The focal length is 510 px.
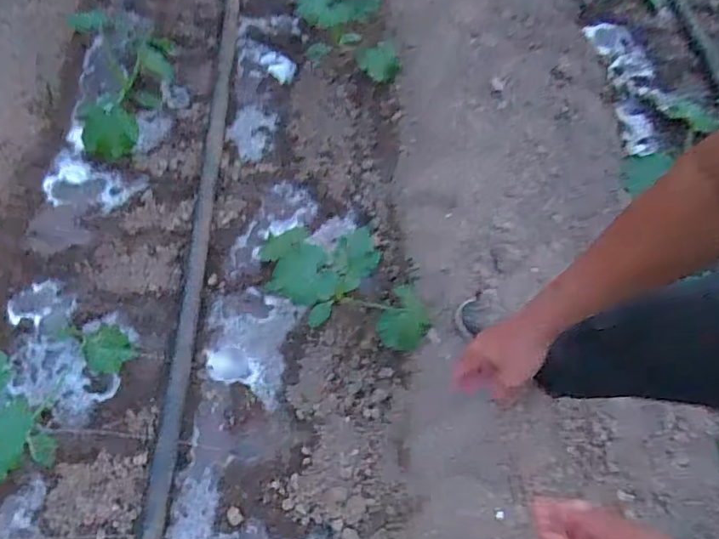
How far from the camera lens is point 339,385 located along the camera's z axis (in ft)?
3.418

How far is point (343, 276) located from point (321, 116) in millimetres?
536

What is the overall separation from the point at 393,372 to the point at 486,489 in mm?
265

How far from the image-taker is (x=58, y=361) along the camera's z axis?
96.8 centimetres

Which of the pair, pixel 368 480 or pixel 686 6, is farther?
pixel 686 6

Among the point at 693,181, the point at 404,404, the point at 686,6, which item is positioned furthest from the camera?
the point at 686,6

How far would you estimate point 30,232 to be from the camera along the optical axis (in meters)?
1.067

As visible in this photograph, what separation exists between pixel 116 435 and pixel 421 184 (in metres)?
0.887

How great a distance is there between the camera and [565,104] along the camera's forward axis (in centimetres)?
148.9

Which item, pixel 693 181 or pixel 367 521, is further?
pixel 367 521

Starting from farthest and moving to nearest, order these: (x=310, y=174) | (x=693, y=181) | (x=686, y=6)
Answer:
(x=686, y=6)
(x=310, y=174)
(x=693, y=181)

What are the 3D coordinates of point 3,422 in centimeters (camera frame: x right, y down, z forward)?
(-57.9, 24.8, 76.4)

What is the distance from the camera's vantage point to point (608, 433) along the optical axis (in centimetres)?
105.0

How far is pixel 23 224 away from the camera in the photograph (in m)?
1.070

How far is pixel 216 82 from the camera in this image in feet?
4.707

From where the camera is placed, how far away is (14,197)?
1091 mm

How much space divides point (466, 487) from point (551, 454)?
0.621 feet

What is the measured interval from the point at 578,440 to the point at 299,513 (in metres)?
0.551

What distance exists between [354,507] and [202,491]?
0.909 feet

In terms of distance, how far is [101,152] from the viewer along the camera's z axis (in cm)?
119.2

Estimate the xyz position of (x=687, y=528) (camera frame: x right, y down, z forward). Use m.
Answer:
(0.578, 0.462, 0.980)

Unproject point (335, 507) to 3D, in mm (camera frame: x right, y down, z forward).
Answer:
(-48, 436, 929)
